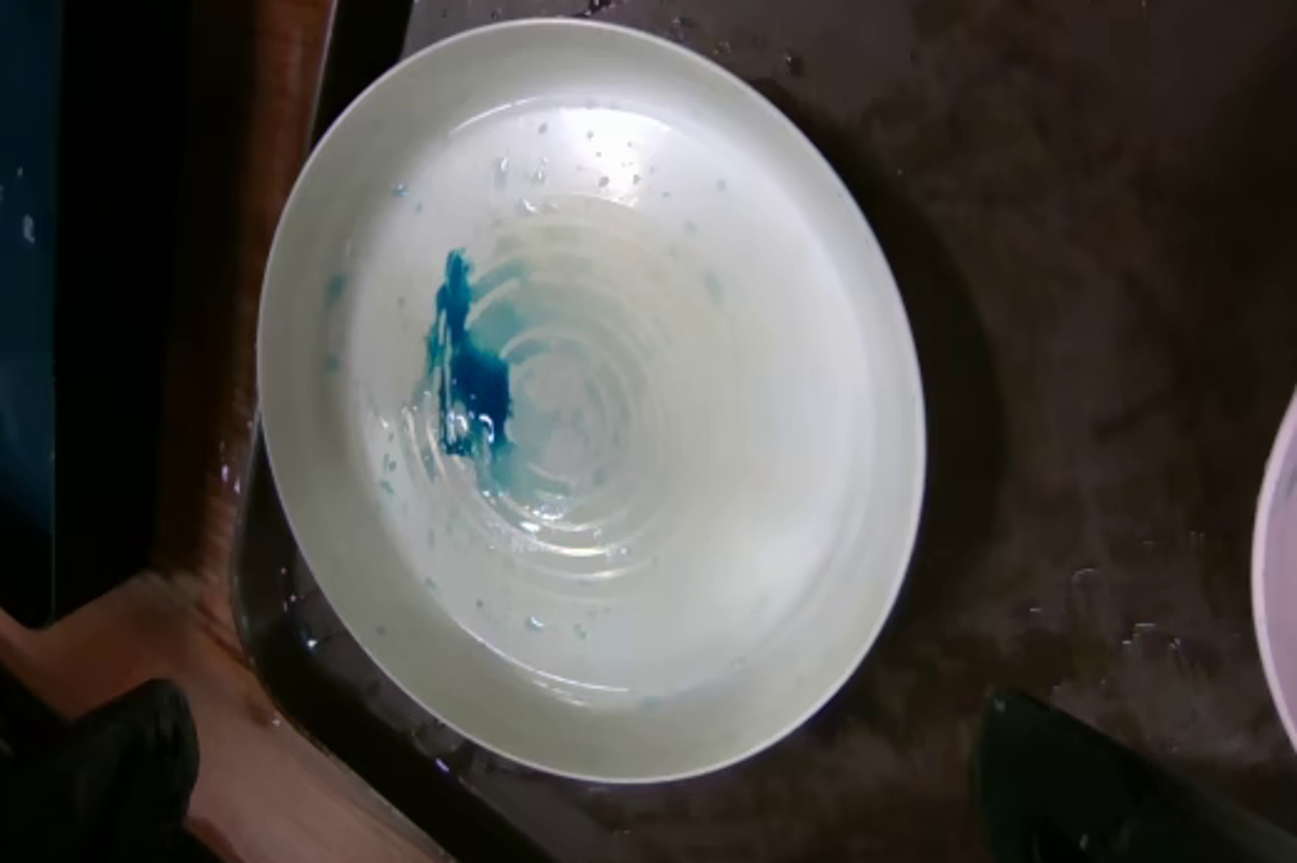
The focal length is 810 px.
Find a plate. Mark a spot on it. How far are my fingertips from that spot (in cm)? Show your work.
Where the fingertips would meet: at (582, 720), depth ≈ 9.5 cm
Plate: at (594, 400), depth ≈ 20.8 cm
Ahead = object depth − fingertip depth = 20.8 − 9.5 = 11.3 cm
Right of the fingertips ≈ 0.3 cm
Down from the fingertips ≈ -4.1 cm
Straight-line distance = √(ahead² + right² + down²) = √(11.3² + 0.3² + (-4.1)²) = 12.0 cm
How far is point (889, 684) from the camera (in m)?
0.19
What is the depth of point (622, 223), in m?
0.20
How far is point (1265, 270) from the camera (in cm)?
13.9
